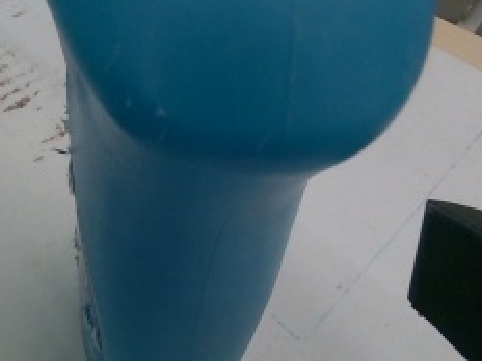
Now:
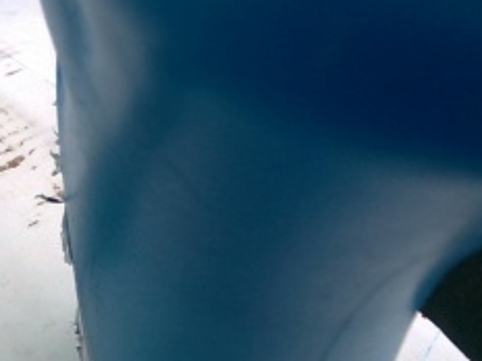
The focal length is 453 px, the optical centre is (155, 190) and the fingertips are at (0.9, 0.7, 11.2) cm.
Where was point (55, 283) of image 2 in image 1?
[57, 210]
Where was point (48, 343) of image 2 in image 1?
[51, 258]
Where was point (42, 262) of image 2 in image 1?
[48, 191]
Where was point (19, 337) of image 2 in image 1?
[27, 252]
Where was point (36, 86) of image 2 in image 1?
[41, 28]
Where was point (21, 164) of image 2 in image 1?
[28, 105]
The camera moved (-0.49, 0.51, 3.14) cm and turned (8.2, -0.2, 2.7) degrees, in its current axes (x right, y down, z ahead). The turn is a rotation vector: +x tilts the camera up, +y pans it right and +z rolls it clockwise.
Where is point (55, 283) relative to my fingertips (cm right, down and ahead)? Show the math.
In image 1: (57, 210)
Lens distortion: small
Without the rotation = (57, 210) rotated by (-8.2, 0.2, -2.7) degrees = (60, 280)
Parallax in x = 60 - 55 = 5 px, too small to triangulate
Estimated depth: about 17.9 cm
Right of the camera = (x - centre x) * depth / focal length = (55 - 155) * 17.9 / 453 = -4.0 cm
Down from the camera = (y - centre y) * depth / focal length = (283 - 190) * 17.9 / 453 = 3.7 cm
From the fingertips = (right, down, depth) - fingertips = (-4.0, 3.7, 17.9) - (0.9, 0.7, 11.2) = (-4.9, 3.0, 6.7) cm
Between the fingers? no
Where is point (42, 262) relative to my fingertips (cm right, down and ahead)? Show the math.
In image 1: (48, 191)
Lens distortion: small
Without the rotation = (48, 191) rotated by (-8.2, 0.2, -2.7) degrees = (50, 261)
Parallax in x = 50 - 42 = 8 px, too small to triangulate
Estimated depth: about 18.6 cm
Right of the camera = (x - centre x) * depth / focal length = (42 - 155) * 18.6 / 453 = -4.6 cm
Down from the camera = (y - centre y) * depth / focal length = (262 - 190) * 18.6 / 453 = 3.0 cm
From the fingertips = (right, down, depth) - fingertips = (-4.6, 3.0, 18.6) - (0.9, 0.7, 11.2) = (-5.5, 2.3, 7.4) cm
Between the fingers? no
